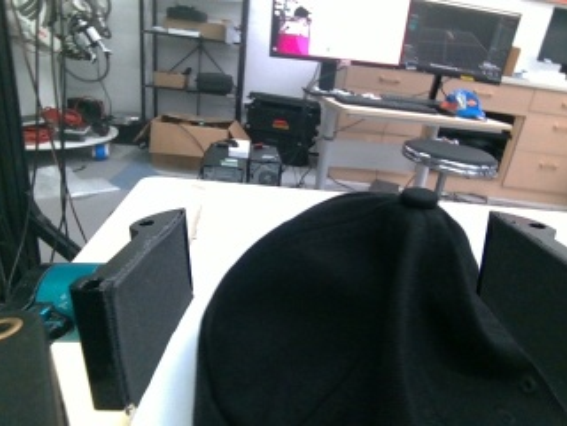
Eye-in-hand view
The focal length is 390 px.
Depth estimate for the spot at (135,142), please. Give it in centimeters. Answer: approx. 301 cm
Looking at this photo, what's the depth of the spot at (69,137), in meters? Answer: approx. 2.48 m
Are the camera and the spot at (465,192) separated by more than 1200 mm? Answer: yes
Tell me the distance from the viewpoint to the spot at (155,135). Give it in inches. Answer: approx. 101 in
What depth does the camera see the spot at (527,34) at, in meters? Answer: approx. 2.84 m
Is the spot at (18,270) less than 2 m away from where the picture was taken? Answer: yes
